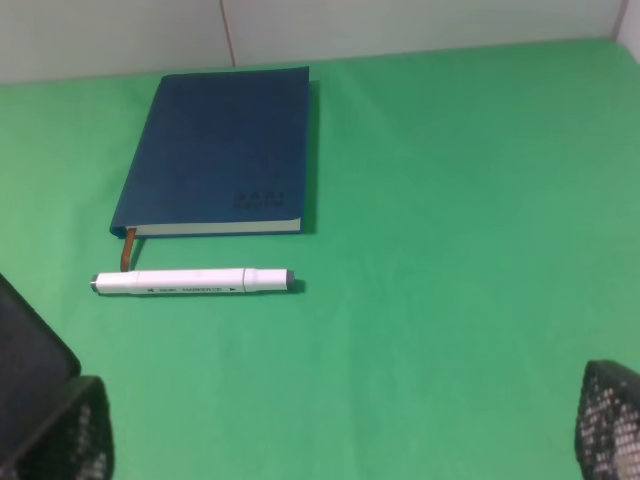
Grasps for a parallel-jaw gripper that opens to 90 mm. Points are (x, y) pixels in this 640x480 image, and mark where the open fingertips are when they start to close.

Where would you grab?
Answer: [[189, 311], [202, 266]]

